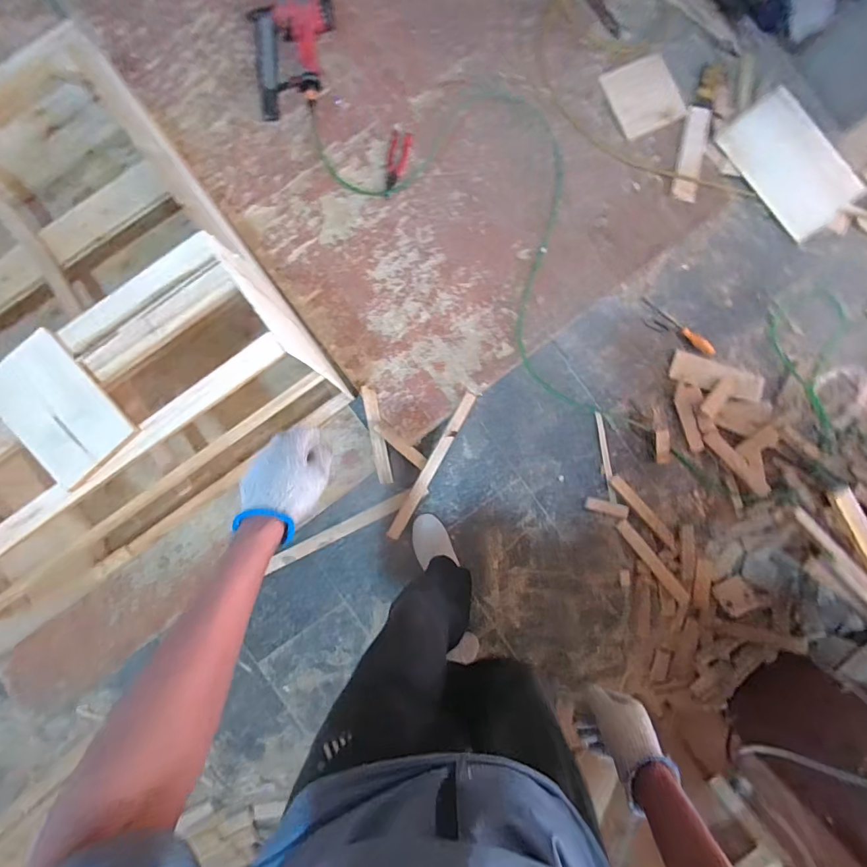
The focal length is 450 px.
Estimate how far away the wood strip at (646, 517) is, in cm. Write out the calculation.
Endpoints: (611, 477), (676, 548)
Actual size ≈ 26.5 cm
Size in pixels = √((676 − 611)² + (548 − 477)²) = 96 px
Depth = focal length × actual size ÷ size in pixels = 450 × 26.5 ÷ 96 = 124.2 cm
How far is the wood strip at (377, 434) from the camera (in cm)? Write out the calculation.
Endpoints: (366, 385), (387, 485)
Actual size ≈ 27.6 cm
Size in pixels = √((387 − 366)² + (485 − 385)²) = 102 px
Depth = focal length × actual size ÷ size in pixels = 450 × 27.6 ÷ 102 = 121.8 cm
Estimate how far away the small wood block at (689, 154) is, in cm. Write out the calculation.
Endpoints: (701, 106), (681, 201)
Actual size ≈ 26.9 cm
Size in pixels = √((701 − 681)² + (201 − 106)²) = 97 px
Depth = focal length × actual size ÷ size in pixels = 450 × 26.9 ÷ 97 = 124.8 cm
